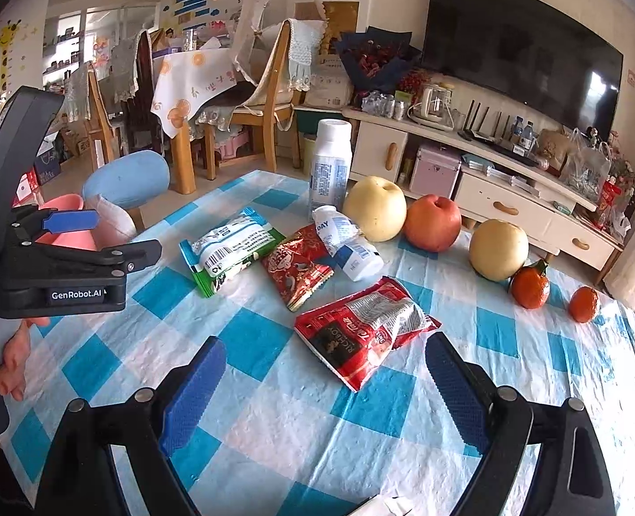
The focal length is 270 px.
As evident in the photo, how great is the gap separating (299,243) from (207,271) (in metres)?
0.098

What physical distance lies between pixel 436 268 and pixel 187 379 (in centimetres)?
30.3

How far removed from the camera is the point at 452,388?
0.267ft

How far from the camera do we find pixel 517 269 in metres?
0.271

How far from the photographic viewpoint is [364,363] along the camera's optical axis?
7.77 inches

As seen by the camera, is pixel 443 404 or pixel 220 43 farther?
pixel 220 43

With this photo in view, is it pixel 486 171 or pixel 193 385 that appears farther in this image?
pixel 486 171

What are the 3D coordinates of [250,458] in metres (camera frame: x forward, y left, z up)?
(0.142, 0.046, -0.134)

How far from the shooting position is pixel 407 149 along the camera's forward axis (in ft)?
4.193

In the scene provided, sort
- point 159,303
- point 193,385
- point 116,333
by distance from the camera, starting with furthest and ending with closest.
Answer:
point 159,303
point 116,333
point 193,385

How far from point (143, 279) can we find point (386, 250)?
292 millimetres

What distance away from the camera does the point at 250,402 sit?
0.175 metres

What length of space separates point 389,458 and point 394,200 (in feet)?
0.865

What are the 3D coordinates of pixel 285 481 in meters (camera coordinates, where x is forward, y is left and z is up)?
(0.132, 0.022, -0.145)

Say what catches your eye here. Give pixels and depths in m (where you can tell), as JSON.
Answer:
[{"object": "pink bin", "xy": [77, 239]}, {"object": "green-and-white wrapper", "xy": [229, 249], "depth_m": 0.267}, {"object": "crushed white-and-blue bottle", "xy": [347, 245], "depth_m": 0.271}, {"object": "red-and-black wrapper", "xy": [365, 329], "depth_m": 0.213}, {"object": "small red wrapper", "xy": [296, 269], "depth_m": 0.257}]

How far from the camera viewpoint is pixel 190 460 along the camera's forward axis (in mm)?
132

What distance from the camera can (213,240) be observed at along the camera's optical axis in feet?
0.878

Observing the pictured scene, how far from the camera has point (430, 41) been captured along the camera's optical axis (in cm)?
100.7
